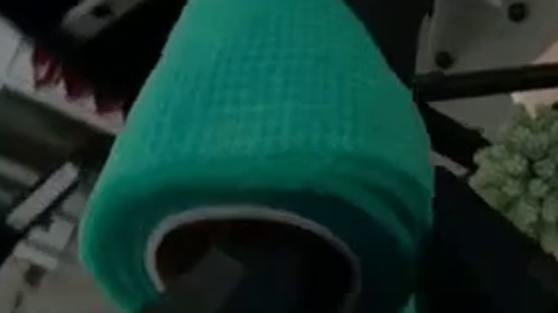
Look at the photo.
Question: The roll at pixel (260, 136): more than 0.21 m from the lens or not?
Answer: Nope

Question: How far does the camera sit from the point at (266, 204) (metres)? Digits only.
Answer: 0.086

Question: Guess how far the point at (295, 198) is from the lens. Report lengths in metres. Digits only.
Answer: 0.084

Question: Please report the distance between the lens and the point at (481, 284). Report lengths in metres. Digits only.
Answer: 0.072

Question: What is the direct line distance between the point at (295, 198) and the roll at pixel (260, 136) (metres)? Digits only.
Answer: 0.009

